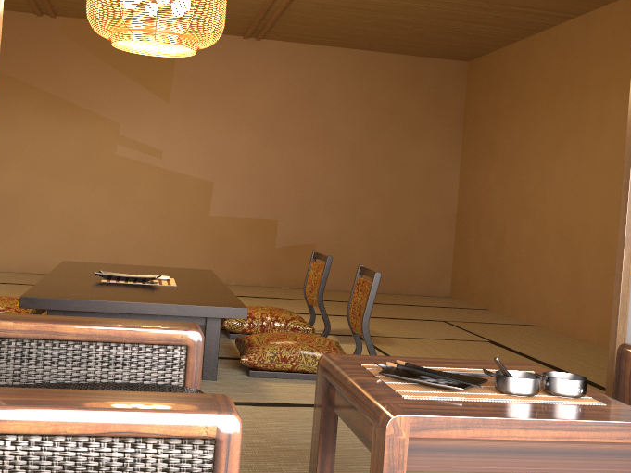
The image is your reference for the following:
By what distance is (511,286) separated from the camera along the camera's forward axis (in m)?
7.38

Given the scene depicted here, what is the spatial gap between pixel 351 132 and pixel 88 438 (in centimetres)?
750

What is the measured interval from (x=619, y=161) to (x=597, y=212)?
0.43 metres

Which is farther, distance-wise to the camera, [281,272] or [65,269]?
[281,272]

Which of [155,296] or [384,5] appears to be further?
[384,5]

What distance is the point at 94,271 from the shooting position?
16.1ft

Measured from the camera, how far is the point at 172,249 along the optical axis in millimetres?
8164

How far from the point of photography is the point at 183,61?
810 centimetres

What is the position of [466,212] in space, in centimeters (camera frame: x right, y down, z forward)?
(155, -24, 850)

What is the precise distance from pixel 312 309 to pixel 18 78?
13.5 ft

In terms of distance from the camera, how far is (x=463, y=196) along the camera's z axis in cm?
860

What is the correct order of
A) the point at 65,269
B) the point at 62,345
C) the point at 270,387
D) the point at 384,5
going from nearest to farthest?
1. the point at 62,345
2. the point at 270,387
3. the point at 65,269
4. the point at 384,5

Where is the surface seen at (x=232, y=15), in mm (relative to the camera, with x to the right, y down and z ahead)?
(-747, -1978, 7298)

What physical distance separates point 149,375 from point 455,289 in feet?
23.0

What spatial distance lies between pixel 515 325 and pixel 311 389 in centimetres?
339

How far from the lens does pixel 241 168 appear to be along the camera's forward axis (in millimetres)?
8266

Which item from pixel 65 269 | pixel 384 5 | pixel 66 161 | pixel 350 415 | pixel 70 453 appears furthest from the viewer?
pixel 66 161

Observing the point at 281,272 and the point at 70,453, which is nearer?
the point at 70,453

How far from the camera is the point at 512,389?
1.57 metres

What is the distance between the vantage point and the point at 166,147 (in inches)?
319

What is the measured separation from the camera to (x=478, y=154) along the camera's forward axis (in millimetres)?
8292

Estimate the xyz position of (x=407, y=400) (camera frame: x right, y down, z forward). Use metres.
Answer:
(0.16, 0.29, 1.48)

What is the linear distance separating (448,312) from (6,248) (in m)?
4.23
